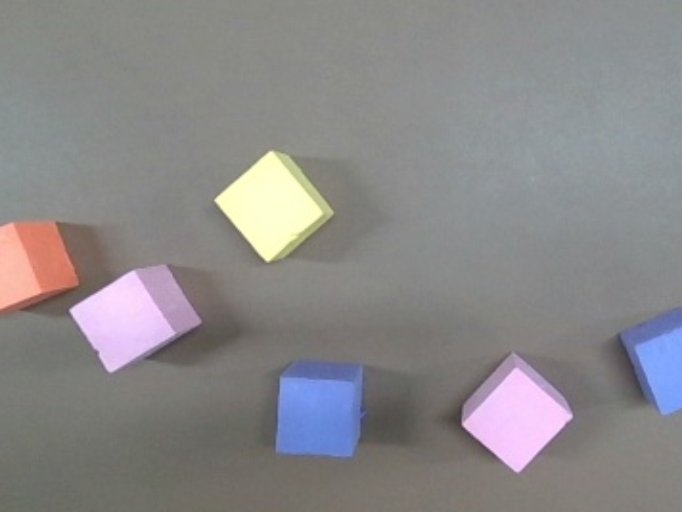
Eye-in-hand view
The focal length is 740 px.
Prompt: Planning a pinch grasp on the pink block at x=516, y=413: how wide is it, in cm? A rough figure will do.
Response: That'd be about 7 cm.

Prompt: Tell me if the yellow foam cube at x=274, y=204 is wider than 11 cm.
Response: No.

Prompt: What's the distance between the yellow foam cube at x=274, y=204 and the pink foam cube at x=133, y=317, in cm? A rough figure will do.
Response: Just about 14 cm.

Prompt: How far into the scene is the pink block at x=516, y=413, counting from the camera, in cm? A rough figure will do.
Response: 57 cm or so.

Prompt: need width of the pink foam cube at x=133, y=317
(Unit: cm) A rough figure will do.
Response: Best guess: 8 cm.

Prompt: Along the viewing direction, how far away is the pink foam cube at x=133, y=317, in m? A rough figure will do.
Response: The pink foam cube at x=133, y=317 sits about 0.57 m away.

